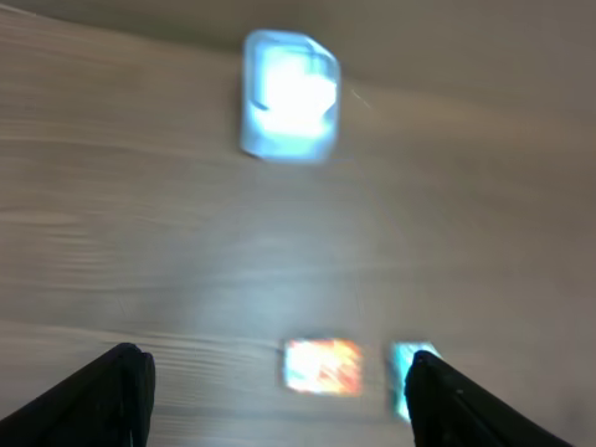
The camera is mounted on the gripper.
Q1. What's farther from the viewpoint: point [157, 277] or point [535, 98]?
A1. point [535, 98]

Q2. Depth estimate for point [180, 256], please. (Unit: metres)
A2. 0.452 metres

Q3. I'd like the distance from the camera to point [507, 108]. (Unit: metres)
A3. 0.635 metres

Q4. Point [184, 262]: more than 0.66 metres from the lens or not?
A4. nope

